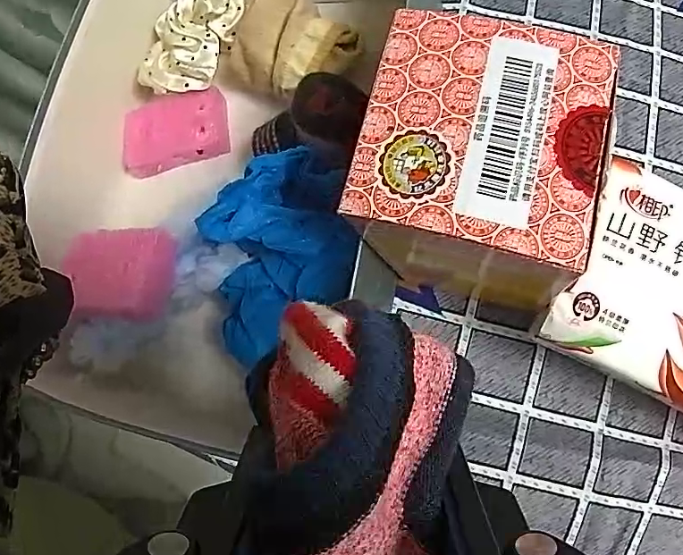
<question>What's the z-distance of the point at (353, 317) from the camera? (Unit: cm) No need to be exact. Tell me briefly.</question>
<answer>I'd estimate 10 centimetres.</answer>
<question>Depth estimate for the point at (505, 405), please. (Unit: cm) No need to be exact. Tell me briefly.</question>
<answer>Roughly 28 centimetres.</answer>
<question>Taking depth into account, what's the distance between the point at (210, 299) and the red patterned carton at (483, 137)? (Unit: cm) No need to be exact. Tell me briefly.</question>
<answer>Roughly 19 centimetres.</answer>
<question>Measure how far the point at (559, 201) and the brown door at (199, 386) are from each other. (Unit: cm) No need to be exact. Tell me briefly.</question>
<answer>No brown door in view, so I can't say.</answer>
